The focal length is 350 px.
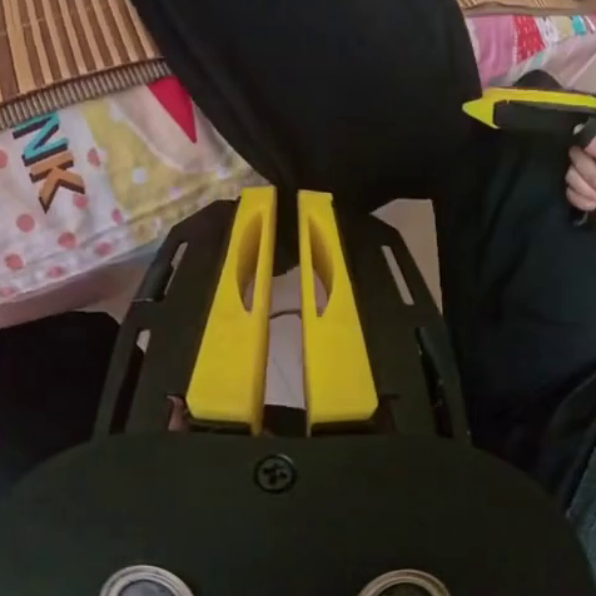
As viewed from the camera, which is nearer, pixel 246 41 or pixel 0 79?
pixel 0 79

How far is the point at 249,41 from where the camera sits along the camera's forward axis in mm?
159

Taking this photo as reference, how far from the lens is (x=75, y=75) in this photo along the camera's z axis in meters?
0.125

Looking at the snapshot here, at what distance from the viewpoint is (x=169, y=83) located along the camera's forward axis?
0.504ft

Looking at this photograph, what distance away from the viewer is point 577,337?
0.314 metres

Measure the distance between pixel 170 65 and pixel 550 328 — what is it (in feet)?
1.356

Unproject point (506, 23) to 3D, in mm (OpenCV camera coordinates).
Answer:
(255, -302, 282)

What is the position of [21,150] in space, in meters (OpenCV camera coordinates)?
(-0.133, -0.060, 0.126)

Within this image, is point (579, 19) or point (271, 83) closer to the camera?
point (271, 83)

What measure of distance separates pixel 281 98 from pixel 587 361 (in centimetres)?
39.9

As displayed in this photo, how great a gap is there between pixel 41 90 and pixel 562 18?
793mm

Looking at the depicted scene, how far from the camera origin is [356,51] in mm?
184

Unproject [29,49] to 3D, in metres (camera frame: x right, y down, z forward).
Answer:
(-0.135, -0.110, 0.110)

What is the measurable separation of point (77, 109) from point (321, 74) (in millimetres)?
141

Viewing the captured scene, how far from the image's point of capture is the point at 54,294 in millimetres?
185

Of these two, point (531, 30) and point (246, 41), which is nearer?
point (246, 41)

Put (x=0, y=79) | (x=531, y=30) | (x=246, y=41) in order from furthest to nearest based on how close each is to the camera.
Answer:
(x=531, y=30) → (x=246, y=41) → (x=0, y=79)

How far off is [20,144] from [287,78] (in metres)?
0.150

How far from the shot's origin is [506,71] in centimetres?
31.3

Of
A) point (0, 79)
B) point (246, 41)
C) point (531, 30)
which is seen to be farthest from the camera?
point (531, 30)

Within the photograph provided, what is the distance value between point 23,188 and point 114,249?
0.195 ft

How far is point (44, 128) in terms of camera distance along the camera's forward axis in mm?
129

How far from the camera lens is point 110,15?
0.414 ft
